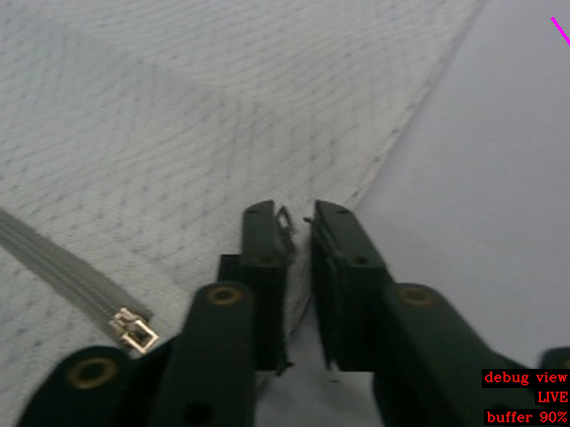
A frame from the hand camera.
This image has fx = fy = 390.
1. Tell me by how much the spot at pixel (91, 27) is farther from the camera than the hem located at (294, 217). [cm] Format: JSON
{"answer_cm": 5.2}
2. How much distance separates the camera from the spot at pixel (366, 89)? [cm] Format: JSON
{"answer_cm": 13.1}
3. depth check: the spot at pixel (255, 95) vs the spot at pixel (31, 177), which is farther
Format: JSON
{"answer": "spot at pixel (255, 95)"}
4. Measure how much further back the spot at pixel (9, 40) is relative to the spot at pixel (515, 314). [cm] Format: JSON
{"answer_cm": 3.9}
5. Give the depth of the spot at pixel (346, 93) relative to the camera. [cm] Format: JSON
{"answer_cm": 13.0}
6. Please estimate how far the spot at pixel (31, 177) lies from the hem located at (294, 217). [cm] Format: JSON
{"answer_cm": 8.0}
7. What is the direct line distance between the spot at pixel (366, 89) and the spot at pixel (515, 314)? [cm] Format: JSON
{"answer_cm": 8.1}
